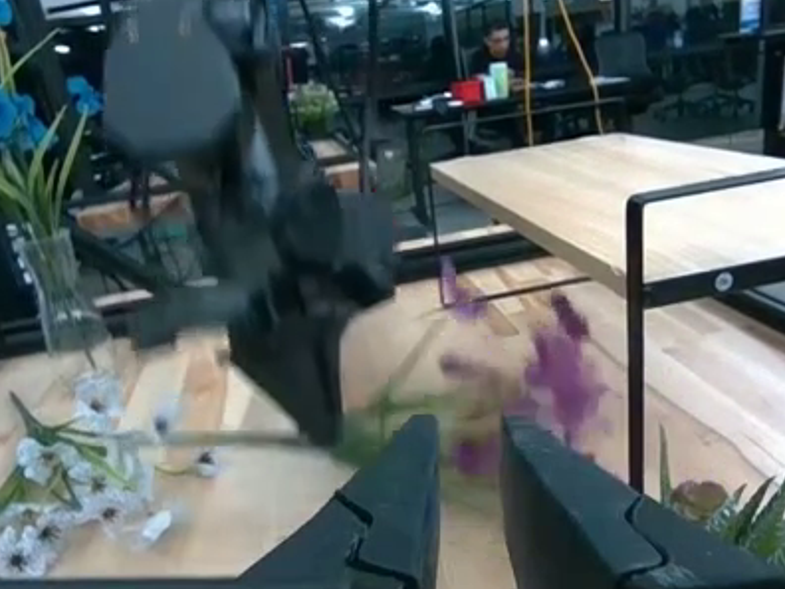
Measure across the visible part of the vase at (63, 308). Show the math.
Actual size ~ 4.8 cm
Edges: (38, 315), (90, 301)
Size in the image = sqrt((90 - 38)**2 + (315 - 301)**2) = 54 px
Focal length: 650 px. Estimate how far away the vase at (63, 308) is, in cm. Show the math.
Depth = focal length * actual size / size in the image = 650 * 4.8 / 54 = 57.8 cm
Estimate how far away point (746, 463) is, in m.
0.382
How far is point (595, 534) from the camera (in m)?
0.066
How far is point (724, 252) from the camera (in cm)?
27.1
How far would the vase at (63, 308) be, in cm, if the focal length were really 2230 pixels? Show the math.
Depth = focal length * actual size / size in the image = 2230 * 4.8 / 54 = 198.2 cm
